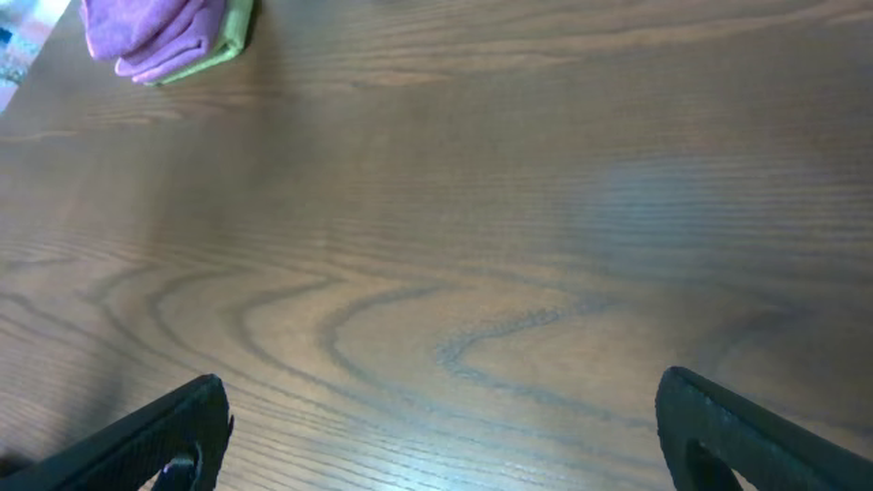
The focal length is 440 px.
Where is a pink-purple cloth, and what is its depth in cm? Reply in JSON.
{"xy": [180, 45], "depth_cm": 49.8}
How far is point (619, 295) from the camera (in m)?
0.252
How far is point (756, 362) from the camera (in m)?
0.215
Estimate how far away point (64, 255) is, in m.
0.504
